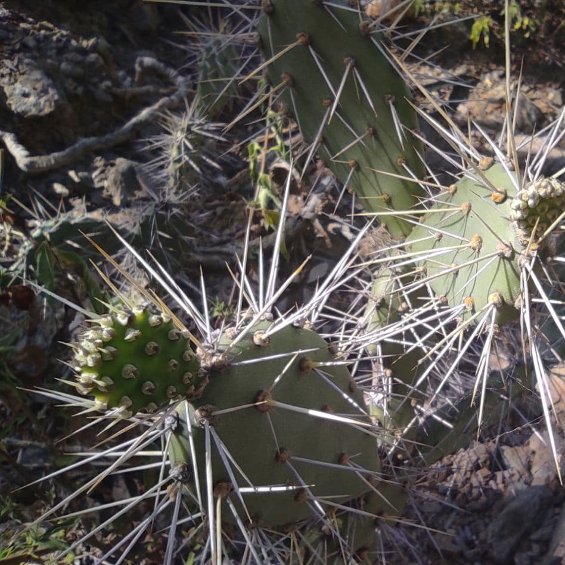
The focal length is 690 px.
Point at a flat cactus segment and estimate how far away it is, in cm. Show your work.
Position in the image: (283, 427)
Endpoints: (227, 338), (331, 501)
Span in the image = √((331 − 227)² + (501 − 338)²) = 193 px
Physical span ≈ 10.6 cm
Depth = focal length × physical span / span in the image = 690 × 10.6 / 193 = 37.9 cm
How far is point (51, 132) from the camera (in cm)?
79.5
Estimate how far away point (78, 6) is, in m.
0.90
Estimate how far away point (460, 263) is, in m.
0.42
